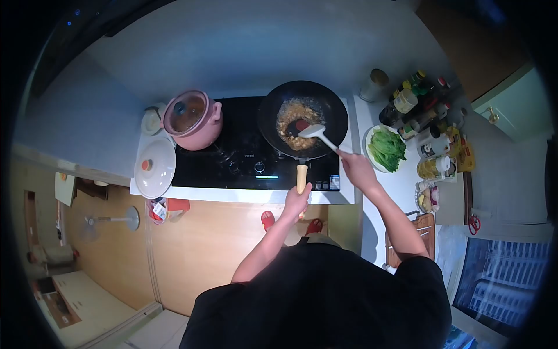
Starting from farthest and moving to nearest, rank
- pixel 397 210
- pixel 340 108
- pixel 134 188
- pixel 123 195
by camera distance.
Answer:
pixel 123 195
pixel 134 188
pixel 340 108
pixel 397 210

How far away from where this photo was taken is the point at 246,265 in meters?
0.43

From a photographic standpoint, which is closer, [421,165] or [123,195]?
[421,165]

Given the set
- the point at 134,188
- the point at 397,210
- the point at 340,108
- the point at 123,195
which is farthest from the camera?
the point at 123,195

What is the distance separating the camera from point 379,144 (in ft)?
2.00

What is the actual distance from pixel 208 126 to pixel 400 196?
2.581 feet

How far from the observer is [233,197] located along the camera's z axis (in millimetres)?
718

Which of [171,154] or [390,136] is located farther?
[171,154]

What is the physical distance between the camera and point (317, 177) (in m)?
0.75

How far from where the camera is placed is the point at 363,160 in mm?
425

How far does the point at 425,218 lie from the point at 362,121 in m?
0.51

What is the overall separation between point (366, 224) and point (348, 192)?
160 millimetres

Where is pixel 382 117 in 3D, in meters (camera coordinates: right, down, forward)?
(0.433, -0.277, 0.656)

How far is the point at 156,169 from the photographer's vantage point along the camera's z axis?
738 mm

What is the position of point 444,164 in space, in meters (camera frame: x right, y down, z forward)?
(0.622, -0.068, 0.479)

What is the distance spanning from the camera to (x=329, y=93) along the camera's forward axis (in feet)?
1.99

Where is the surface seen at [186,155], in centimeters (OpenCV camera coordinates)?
(-42.8, -11.9, 71.8)

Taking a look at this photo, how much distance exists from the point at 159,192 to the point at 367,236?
37.63 inches

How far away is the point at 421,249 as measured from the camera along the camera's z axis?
0.32 m

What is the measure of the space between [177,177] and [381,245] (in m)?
0.93

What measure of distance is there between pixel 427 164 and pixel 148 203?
1794 millimetres

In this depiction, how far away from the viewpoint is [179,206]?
1.30m
